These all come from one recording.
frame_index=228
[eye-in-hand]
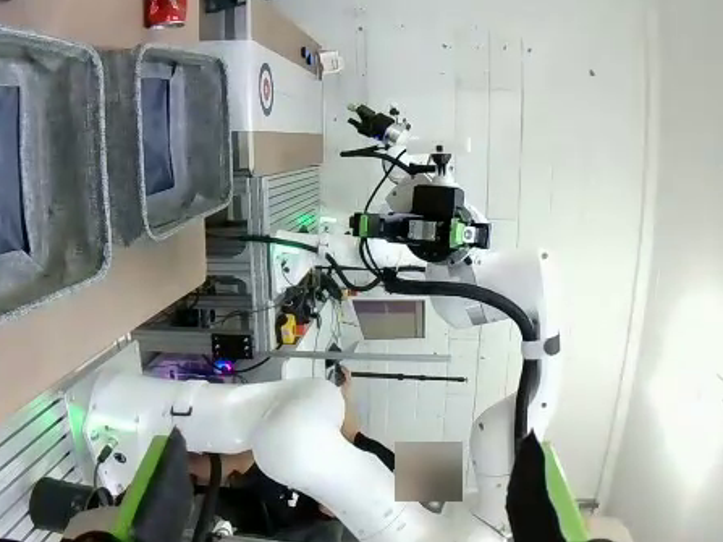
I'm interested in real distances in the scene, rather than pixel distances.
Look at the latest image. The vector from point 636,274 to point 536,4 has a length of 1.6 m.
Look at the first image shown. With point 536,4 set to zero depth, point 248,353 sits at -1.0 m.
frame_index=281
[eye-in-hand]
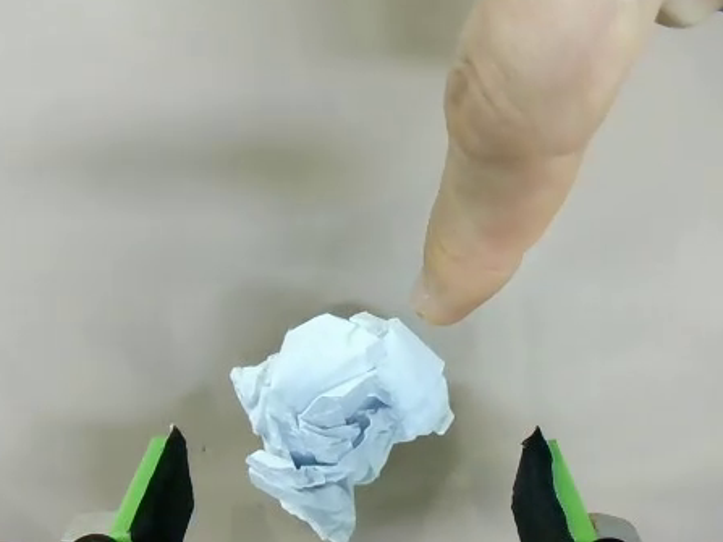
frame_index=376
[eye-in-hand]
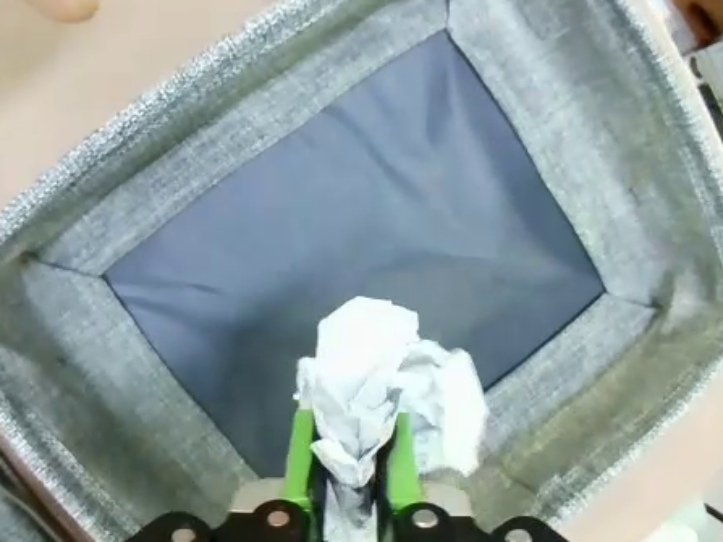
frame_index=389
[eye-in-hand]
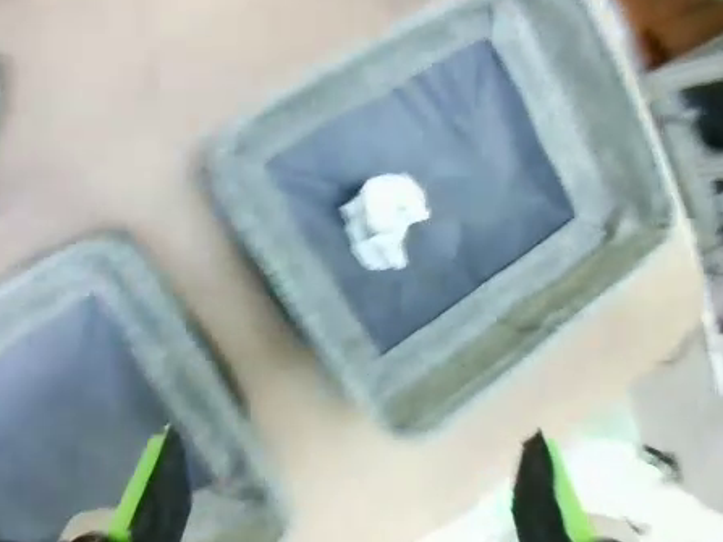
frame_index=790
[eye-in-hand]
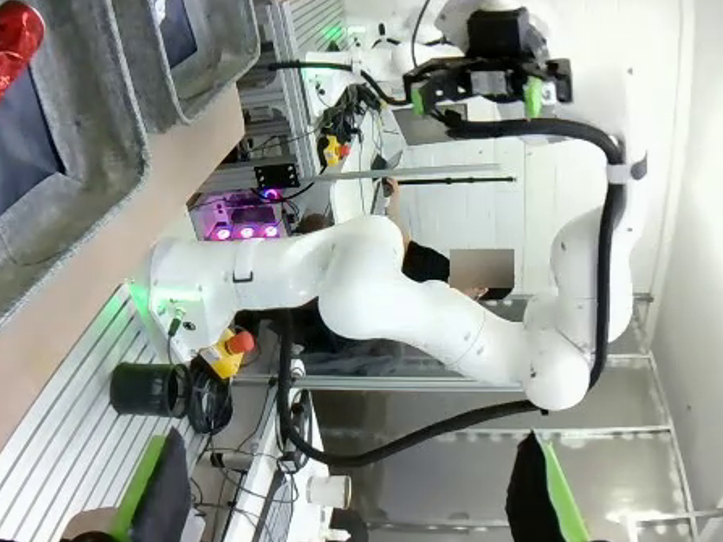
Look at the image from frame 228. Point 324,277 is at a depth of 2.3 m.
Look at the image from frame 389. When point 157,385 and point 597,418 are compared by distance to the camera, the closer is point 157,385.
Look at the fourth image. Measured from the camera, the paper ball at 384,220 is 0.4 m away.
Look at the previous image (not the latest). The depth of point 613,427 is 0.7 m.
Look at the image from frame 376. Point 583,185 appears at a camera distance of 0.3 m.
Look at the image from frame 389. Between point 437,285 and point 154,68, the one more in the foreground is point 154,68.
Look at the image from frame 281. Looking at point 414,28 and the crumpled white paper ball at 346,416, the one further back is point 414,28.
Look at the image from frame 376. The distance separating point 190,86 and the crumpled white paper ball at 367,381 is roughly 0.1 m.
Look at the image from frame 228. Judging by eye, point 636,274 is 3.2 m from the camera.
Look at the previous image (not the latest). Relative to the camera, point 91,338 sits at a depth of 0.4 m.
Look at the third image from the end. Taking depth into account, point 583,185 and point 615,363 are 0.1 m apart.
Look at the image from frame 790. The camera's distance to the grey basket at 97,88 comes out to 0.5 m.
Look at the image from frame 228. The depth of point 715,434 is 2.2 m.
